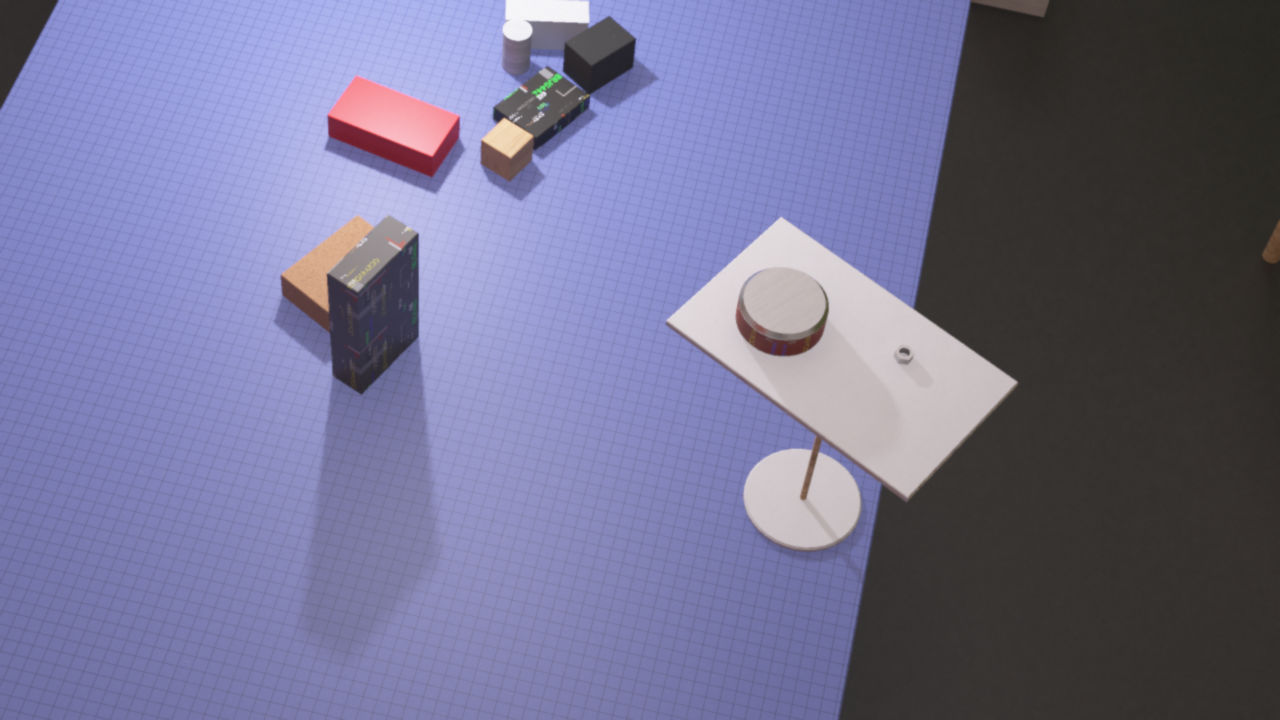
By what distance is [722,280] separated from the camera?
6.900 feet

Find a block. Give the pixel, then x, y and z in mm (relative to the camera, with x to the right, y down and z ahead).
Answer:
(506,149), at (-150, -236, 2473)

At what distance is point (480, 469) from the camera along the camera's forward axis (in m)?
2.27

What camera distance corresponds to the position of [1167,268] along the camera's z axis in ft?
11.66

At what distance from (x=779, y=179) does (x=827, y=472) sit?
40.4cm

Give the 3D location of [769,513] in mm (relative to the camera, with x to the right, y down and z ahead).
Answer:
(133, 158, 2263)

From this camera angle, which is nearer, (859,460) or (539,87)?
(859,460)

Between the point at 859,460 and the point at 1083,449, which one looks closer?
the point at 859,460

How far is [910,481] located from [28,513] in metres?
0.88

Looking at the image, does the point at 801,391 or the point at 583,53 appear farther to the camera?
the point at 583,53

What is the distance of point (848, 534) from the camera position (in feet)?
7.41

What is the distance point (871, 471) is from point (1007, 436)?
1392mm

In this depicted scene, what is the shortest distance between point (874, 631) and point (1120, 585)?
1.240ft

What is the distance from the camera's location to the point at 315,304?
233.8 cm

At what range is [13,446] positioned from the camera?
224.6 centimetres

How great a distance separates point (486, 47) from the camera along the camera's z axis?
261.8cm

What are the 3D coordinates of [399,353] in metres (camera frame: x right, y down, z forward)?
(-0.256, -0.007, 2.344)

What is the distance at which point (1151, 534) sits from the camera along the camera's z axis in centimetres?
325.7
